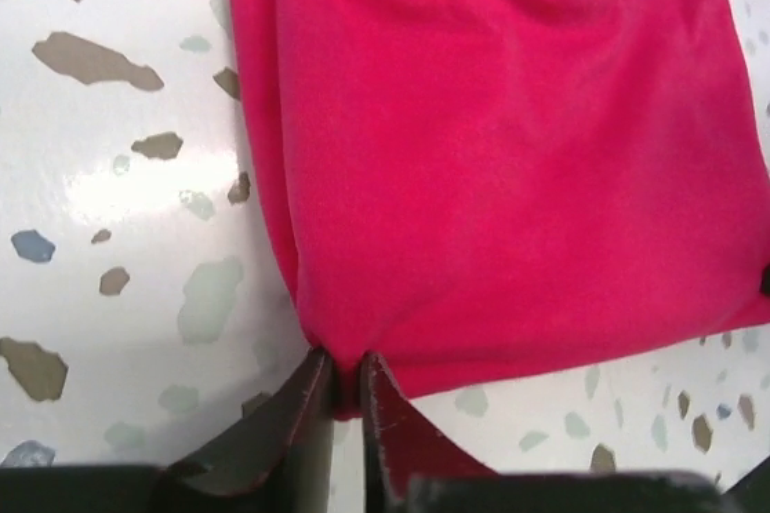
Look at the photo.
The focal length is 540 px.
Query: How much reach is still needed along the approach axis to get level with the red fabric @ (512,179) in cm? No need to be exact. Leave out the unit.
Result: 6
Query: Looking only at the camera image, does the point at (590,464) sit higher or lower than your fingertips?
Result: Lower
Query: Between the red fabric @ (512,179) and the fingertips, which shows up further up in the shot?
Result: The red fabric @ (512,179)
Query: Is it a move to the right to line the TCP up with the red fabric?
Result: Yes
